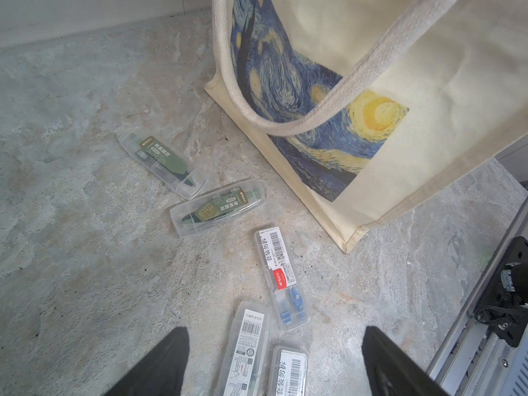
Q1. State the gripper-frame displacement from the fingertips to the canvas bag seen at (505, 62). I need it in inches. Roughly is fine.
A1. 5 inches right; 4 inches up; 3 inches forward

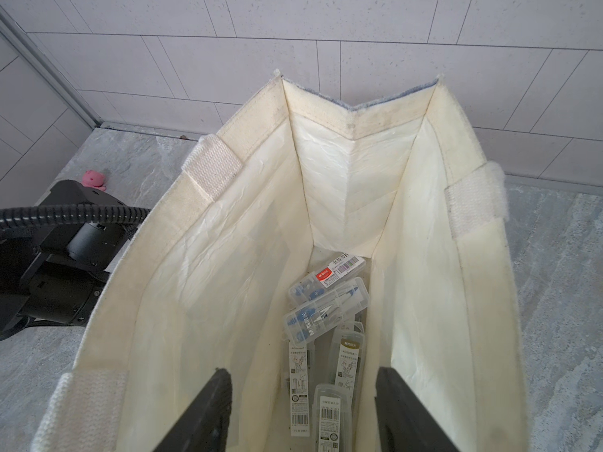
Q2. State the gripper-frame displacement from the fingertips to the canvas bag seen at (374, 180). I need it in inches. Roughly is fine.
A2. 3 inches right; 0 inches up; 8 inches forward

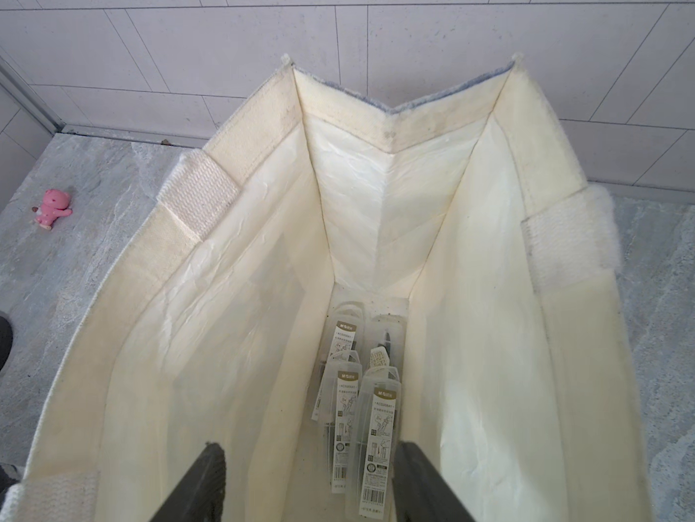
Q3. State the gripper-frame displacement from the fingertips to the canvas bag seen at (434, 202). I need it in inches. Roughly is fine.
A3. 4 inches right; 1 inch up; 8 inches forward

